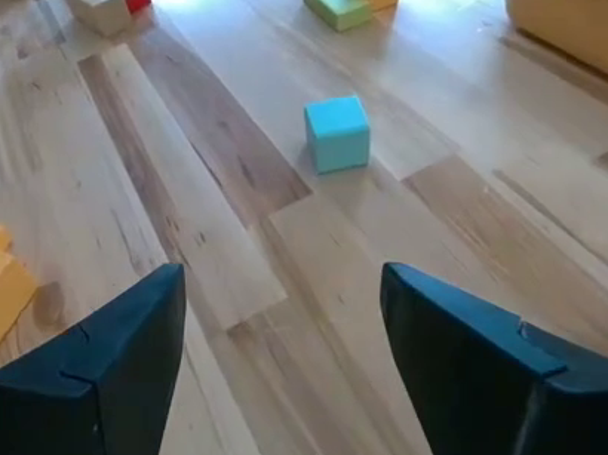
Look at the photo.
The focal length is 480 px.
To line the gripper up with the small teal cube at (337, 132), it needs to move four centimetres right.
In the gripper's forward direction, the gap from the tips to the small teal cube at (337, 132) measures sixteen centimetres.
